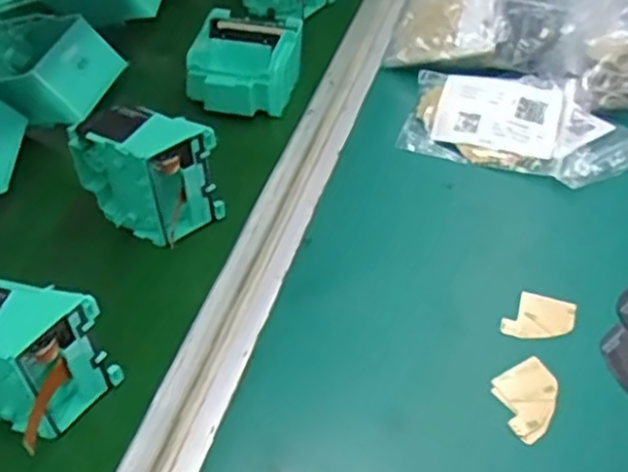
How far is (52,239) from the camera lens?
449 mm

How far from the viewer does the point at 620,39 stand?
0.486m

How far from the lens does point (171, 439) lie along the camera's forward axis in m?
0.344

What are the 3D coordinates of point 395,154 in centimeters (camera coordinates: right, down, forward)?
(5.5, -5.5, 48.3)

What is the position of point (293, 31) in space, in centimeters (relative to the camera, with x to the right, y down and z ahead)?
(-1.5, -15.1, 52.6)

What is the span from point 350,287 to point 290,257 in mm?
41

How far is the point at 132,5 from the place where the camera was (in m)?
0.568

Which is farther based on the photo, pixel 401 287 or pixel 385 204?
pixel 385 204

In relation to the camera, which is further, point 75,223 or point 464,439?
point 75,223

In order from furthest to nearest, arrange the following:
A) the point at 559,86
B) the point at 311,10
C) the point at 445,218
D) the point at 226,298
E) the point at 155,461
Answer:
the point at 311,10 → the point at 559,86 → the point at 445,218 → the point at 226,298 → the point at 155,461

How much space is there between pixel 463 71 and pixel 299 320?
0.240 meters

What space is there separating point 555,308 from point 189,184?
0.220 meters

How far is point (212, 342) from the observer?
14.96 inches

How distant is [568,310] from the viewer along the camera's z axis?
394 mm

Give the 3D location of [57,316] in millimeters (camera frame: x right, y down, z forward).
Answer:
(-113, 35, 313)

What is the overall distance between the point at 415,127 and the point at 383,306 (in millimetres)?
150

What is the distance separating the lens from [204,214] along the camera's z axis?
1.435 ft

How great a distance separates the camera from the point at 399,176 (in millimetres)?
468

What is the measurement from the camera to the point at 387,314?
1.296 feet

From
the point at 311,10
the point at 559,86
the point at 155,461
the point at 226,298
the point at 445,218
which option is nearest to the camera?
the point at 155,461

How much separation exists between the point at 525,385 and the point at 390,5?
361mm

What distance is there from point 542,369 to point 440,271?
0.081 metres

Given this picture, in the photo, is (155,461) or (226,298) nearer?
(155,461)
